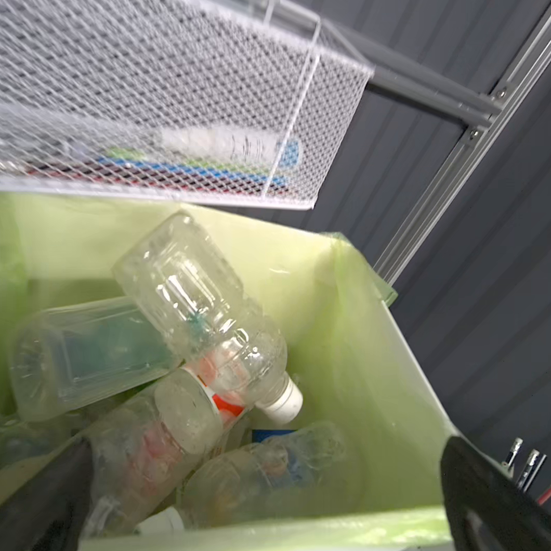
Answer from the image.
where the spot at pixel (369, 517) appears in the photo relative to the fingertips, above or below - below
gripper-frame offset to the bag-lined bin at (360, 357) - right: 3 inches / down: 4 inches / forward: 6 inches
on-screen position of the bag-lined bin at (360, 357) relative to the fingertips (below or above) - above
